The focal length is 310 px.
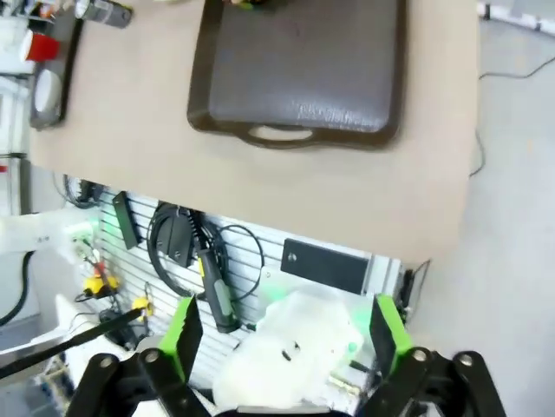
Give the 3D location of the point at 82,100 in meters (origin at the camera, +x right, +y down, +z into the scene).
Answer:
(-0.471, -0.272, 0.608)

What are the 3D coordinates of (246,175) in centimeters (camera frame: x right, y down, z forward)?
(-4.7, -5.4, 41.5)

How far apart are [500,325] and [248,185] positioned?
121.2 centimetres

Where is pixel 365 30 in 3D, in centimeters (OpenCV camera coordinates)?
(9.6, -21.2, 31.1)

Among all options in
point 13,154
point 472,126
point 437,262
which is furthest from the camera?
point 13,154

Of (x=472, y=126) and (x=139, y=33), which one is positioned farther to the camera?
(x=139, y=33)

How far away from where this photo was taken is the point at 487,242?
102.2cm

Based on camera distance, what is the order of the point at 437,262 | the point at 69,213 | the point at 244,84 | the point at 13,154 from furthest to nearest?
the point at 13,154, the point at 437,262, the point at 69,213, the point at 244,84

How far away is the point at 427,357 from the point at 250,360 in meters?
0.315

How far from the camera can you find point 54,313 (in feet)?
10.585

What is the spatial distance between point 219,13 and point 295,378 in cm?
52.0

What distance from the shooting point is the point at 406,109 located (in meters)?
0.309

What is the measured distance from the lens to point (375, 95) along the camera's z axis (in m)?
0.320

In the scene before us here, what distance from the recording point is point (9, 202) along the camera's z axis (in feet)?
10.394

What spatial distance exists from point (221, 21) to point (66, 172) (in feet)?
1.879

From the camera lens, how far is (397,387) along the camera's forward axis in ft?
0.253

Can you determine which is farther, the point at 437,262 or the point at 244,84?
the point at 437,262

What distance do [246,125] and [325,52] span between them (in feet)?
0.450

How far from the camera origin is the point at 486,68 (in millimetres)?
929

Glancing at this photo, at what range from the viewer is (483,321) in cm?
104.7

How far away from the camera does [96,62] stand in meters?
0.569

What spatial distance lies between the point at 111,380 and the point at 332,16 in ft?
1.303

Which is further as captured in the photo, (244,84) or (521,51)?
(521,51)
